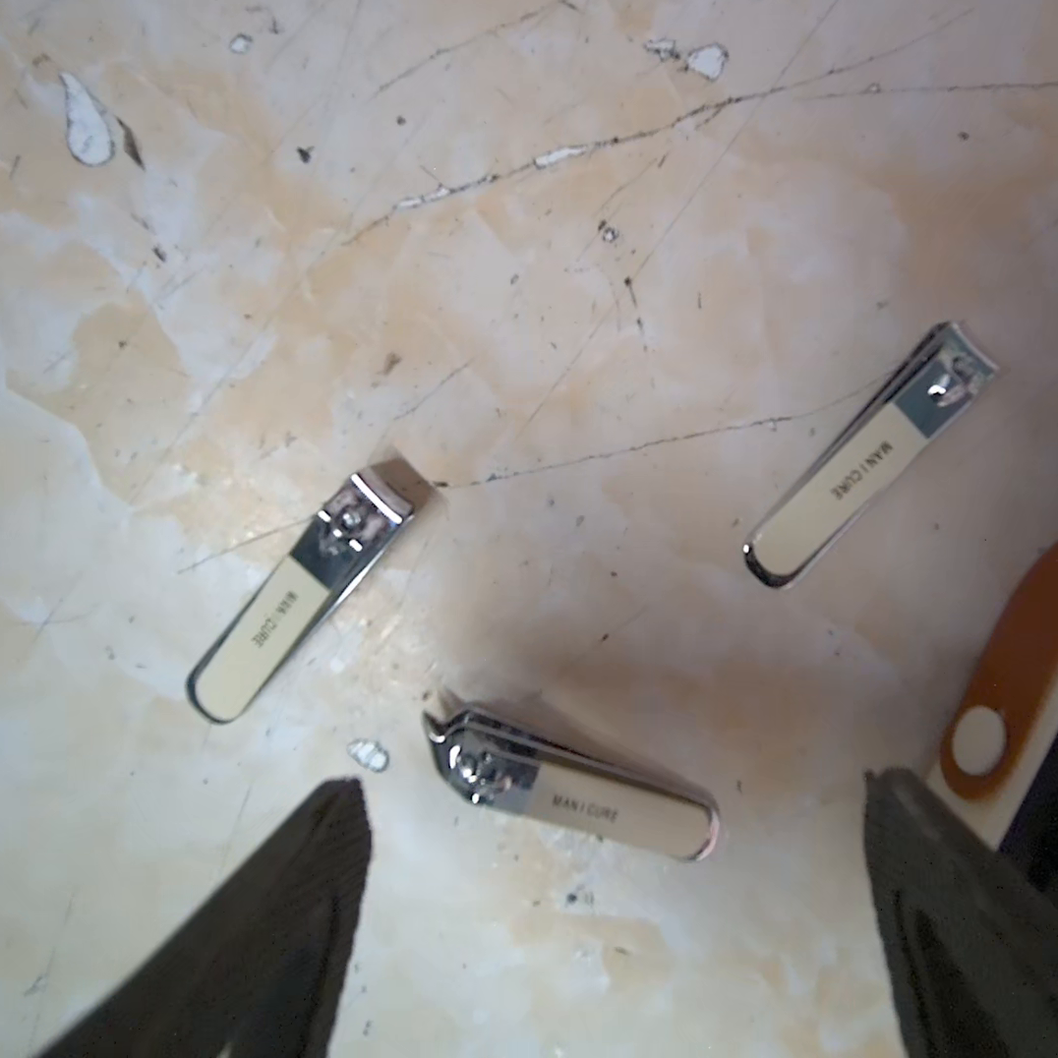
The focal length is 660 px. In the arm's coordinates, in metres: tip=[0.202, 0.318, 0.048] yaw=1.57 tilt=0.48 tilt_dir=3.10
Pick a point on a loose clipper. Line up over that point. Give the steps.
Loose clipper: pixel (573, 789)
Where the gripper would land: (602, 732)
Gap right in the image ≈ -0.006 m
Gap up in the image ≈ -0.009 m
Image right, in the arm's axes = (cos(yaw), sin(yaw)) = (cos(1.57), sin(1.57)) = (0.001, 1.000)
Image up, in the arm's axes = (-sin(yaw), cos(yaw)) = (-1.000, 0.001)
Move = gap right × image right + gap up × image up = -0.006 × (0.001, 1.000) + (-0.009) × (-1.000, 0.001) = (0.009, -0.006) m
Goal = tip + move = (0.202, 0.318) + (0.009, -0.006) = (0.211, 0.312) m
Distance to move = √(0.009² + (-0.006)²) = 0.011 m
Lined up before moving (within 0.02 m)? 0.011 < 0.02, so yes
